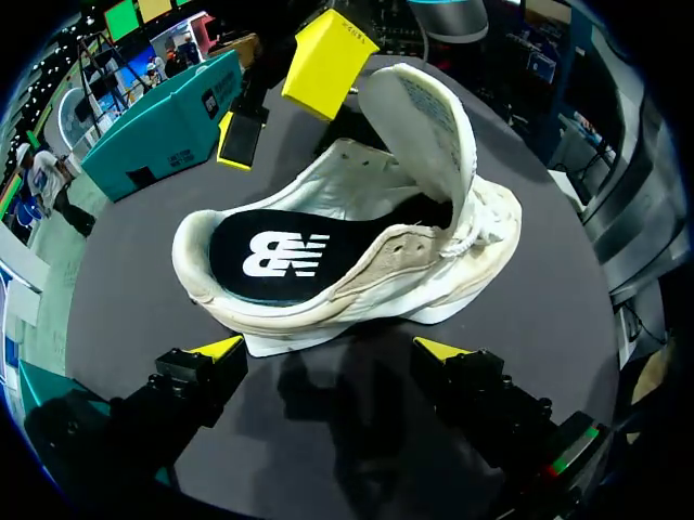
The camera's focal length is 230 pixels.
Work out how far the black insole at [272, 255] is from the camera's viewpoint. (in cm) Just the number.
13.1
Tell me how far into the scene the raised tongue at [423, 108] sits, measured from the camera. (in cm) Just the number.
7.3
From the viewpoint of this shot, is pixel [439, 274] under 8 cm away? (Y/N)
N.
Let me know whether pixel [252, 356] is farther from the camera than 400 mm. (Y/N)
N.
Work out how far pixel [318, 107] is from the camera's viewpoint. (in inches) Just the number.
2.4
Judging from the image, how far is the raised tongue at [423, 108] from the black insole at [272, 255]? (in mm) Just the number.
110
